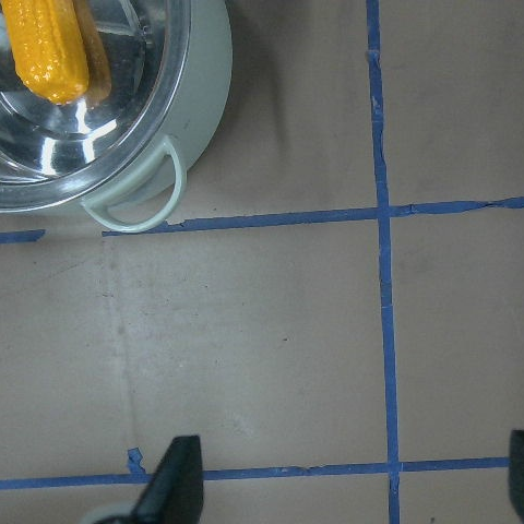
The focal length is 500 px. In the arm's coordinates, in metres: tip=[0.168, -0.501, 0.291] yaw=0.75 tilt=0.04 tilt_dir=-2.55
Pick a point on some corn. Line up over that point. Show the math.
Corn: at (48, 54)
Spot straight below the gripper: (343, 299)
Gap right in the image ≈ -0.196 m
Gap up in the image ≈ 0.186 m
Image right, in the arm's axes = (cos(yaw), sin(yaw)) = (cos(0.75), sin(0.75)) = (0.732, 0.682)
Image up, in the arm's axes = (-sin(yaw), cos(yaw)) = (-0.682, 0.732)
Move = gap right × image right + gap up × image up = -0.196 × (0.732, 0.682) + 0.186 × (-0.682, 0.732) = (-0.270, 0.002) m
Target = tip + move = (0.168, -0.501) + (-0.270, 0.002) = (-0.102, -0.499) m
Distance to move = √((-0.270)² + 0.002²) = 0.270 m
Already lined up (within 0.02 m)? 0.270 ≥ 0.02, so no
